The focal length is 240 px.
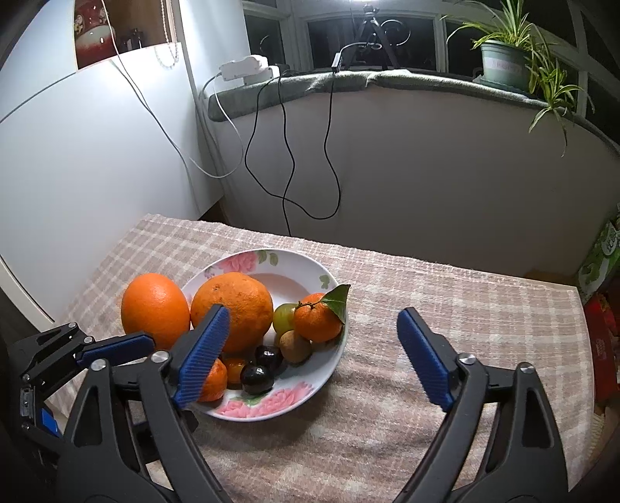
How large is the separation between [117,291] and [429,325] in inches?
16.87

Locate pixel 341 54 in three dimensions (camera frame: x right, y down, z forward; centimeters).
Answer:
(6.4, -41.3, 39.2)

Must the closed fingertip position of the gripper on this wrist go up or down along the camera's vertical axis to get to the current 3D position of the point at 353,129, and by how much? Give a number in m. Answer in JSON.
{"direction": "up", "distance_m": 0.274}

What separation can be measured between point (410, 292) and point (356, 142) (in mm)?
354

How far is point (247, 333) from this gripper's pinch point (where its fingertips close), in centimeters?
7.3

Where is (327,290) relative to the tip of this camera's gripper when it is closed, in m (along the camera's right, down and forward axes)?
(0.013, 0.005, 0.084)

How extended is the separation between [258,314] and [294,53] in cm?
127.0

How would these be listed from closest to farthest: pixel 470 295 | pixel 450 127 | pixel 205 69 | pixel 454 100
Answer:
pixel 470 295 < pixel 454 100 < pixel 450 127 < pixel 205 69

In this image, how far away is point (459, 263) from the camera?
55.6 centimetres

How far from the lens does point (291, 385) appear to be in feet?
0.514

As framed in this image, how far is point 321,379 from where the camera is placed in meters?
0.148

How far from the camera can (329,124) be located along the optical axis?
1.463 ft

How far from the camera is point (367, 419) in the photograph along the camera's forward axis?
0.146 meters

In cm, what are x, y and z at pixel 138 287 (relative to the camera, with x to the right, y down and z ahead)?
(-13.8, 3.4, 15.2)

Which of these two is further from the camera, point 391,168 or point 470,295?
point 391,168

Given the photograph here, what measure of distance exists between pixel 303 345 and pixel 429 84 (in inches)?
18.26

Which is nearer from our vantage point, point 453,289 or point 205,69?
point 453,289

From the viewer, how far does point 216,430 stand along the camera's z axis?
14.4cm

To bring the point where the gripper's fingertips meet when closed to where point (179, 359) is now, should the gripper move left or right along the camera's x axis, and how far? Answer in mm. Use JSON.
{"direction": "left", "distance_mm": 49}

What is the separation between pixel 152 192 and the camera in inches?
18.92

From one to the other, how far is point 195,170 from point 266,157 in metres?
0.221

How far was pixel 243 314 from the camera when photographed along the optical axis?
6.74 inches

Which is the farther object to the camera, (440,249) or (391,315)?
(440,249)

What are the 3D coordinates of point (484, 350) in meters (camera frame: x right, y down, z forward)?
(0.162, 0.100, 0.164)

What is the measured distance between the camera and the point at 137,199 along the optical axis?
0.445m

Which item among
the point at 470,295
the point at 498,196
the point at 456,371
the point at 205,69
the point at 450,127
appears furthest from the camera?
the point at 205,69

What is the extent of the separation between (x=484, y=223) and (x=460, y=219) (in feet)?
0.215
